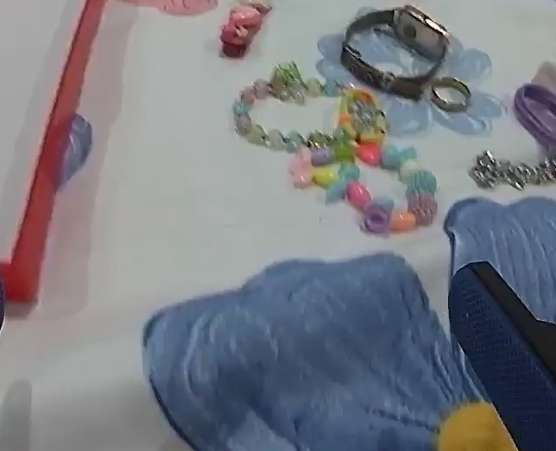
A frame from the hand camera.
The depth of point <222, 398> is 0.16 meters.
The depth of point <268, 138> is 0.24 meters.
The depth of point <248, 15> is 0.28 meters.
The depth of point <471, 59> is 0.30 meters.
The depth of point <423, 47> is 0.30 meters.
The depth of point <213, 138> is 0.24 meters.
